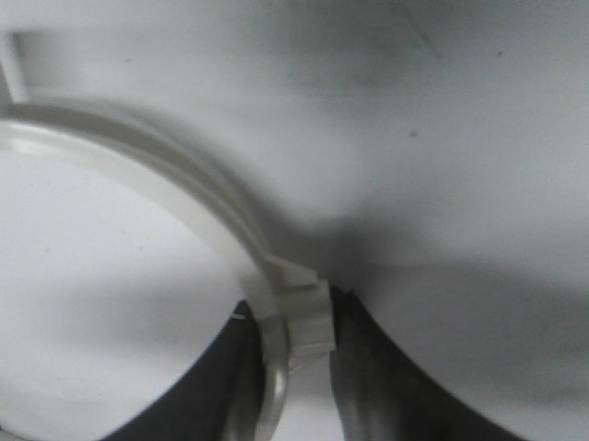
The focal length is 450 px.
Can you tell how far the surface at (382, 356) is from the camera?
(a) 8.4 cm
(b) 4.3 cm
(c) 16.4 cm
(a) 8.4 cm
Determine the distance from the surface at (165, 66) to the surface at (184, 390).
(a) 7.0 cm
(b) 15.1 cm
(a) 7.0 cm
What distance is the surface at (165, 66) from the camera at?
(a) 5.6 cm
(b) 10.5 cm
(b) 10.5 cm
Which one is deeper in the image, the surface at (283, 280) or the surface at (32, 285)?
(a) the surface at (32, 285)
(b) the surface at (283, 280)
(a) the surface at (32, 285)
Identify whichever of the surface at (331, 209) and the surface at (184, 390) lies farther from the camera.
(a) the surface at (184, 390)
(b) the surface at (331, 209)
(b) the surface at (331, 209)
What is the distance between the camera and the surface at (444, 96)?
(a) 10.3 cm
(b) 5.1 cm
(a) 10.3 cm
